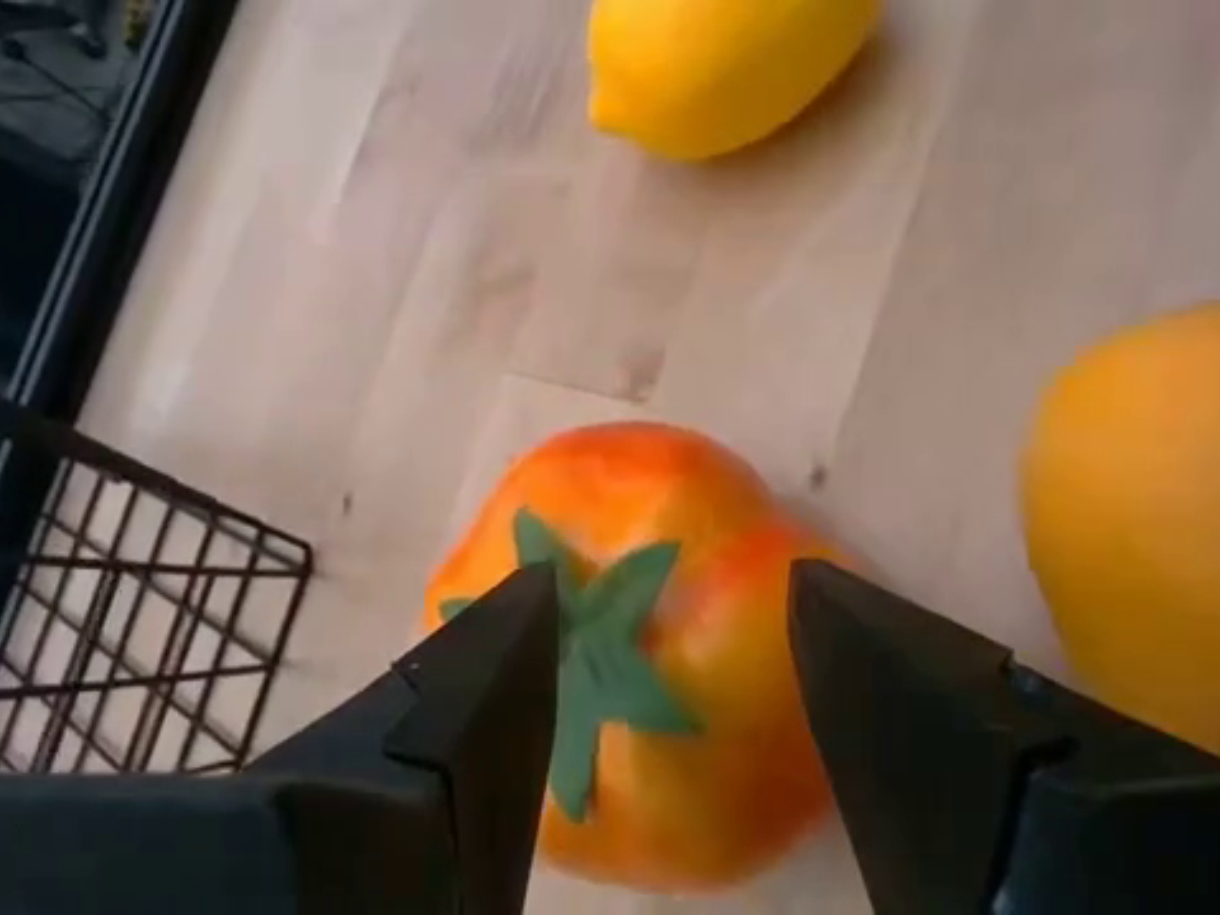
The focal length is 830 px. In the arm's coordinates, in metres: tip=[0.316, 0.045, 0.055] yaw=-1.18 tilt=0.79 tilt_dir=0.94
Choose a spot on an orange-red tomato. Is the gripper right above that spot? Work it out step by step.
Orange-red tomato: at (626, 664)
Spot straight below the gripper: (697, 619)
Gap right in the image ≈ -0.010 m
Gap up in the image ≈ -0.007 m
Image right, in the arm's axes = (cos(yaw), sin(yaw)) = (cos(-1.18), sin(-1.18)) = (0.381, -0.925)
Image up, in the arm's axes = (-sin(yaw), cos(yaw)) = (0.925, 0.381)
Move = gap right × image right + gap up × image up = -0.010 × (0.381, -0.925) + (-0.007) × (0.925, 0.381) = (-0.010, 0.007) m
New position = tip + move = (0.316, 0.045) + (-0.010, 0.007) = (0.306, 0.052) m
Length of the move = √((-0.010)² + 0.007²) = 0.012 m
Lined up (within 0.02 m)? 0.012 < 0.02, so yes
